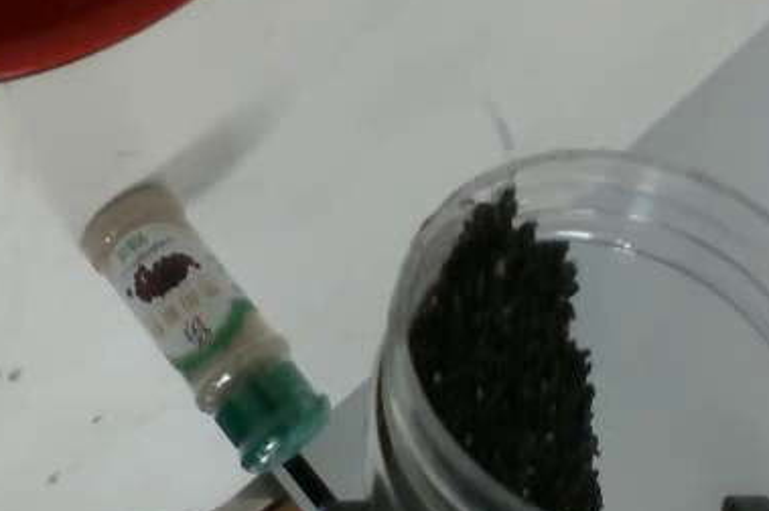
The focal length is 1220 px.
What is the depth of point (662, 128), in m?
1.00
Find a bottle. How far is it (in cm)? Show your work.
Position in the image: (242, 374)
Endpoints: (113, 202), (298, 448)
Span in the image = sqrt((298 - 113)^2 + (448 - 202)^2) = 308 px
Physical span: about 10.4 cm
Depth = focal length * physical span / span in the image = 1220 * 10.4 / 308 = 41.2 cm
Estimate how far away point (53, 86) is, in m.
0.34
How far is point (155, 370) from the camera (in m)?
0.57
